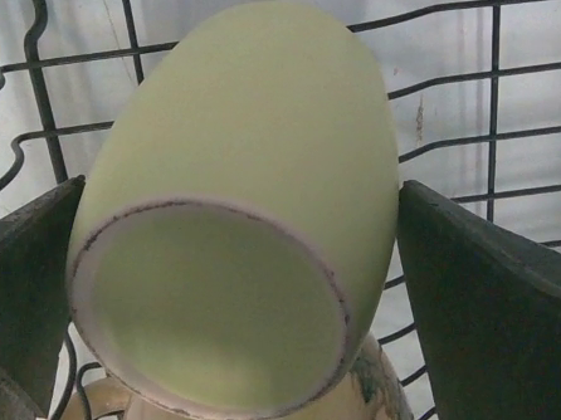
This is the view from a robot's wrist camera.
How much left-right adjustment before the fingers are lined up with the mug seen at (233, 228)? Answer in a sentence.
The left-right offset of the mug seen at (233, 228) with respect to the end effector is 0.1 cm left.
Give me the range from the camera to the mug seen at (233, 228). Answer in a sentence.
Seen from the camera, the mug seen at (233, 228) lies at a depth of 10.2 cm.
